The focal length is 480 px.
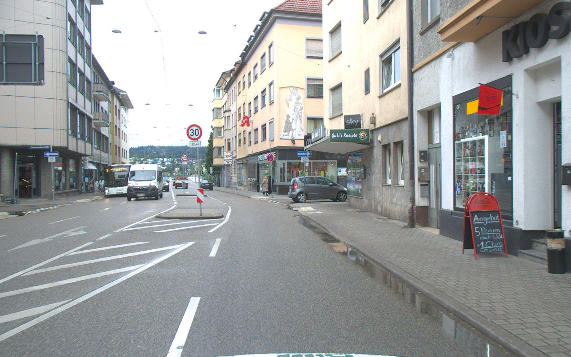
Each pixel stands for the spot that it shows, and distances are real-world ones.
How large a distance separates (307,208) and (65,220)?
11.1m

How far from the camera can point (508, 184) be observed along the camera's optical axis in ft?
29.7

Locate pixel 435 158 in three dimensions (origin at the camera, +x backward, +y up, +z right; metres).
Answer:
(-13.29, 0.46, 4.03)

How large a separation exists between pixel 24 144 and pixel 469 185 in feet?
101

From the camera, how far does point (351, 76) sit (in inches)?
844

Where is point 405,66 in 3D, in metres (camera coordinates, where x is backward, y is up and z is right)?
(-14.87, 3.22, 3.56)

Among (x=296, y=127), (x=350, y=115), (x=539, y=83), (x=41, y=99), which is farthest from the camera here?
(x=296, y=127)

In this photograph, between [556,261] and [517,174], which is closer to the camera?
[556,261]

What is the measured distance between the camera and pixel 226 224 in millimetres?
15896

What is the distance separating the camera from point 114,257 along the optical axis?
912 centimetres

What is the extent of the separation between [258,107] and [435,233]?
37.3m

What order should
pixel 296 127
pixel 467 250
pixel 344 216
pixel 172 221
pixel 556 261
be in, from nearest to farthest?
1. pixel 556 261
2. pixel 467 250
3. pixel 172 221
4. pixel 344 216
5. pixel 296 127

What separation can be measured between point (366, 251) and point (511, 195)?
298cm

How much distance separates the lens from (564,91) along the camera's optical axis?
757 centimetres

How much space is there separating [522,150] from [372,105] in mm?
10464

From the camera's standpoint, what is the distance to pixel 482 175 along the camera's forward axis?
33.5 feet

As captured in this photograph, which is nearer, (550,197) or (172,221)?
(550,197)

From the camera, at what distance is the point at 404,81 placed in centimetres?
1496

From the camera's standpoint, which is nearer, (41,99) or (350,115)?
(350,115)

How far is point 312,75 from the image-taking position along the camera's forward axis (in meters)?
40.4

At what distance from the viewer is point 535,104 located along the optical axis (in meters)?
8.48

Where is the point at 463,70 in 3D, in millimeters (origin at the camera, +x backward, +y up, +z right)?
(-10863, 2277, 3912)

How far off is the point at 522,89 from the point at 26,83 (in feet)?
55.6
